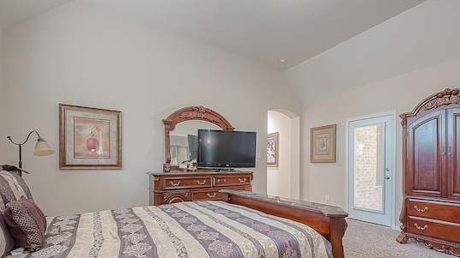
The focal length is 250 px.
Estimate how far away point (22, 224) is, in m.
1.182
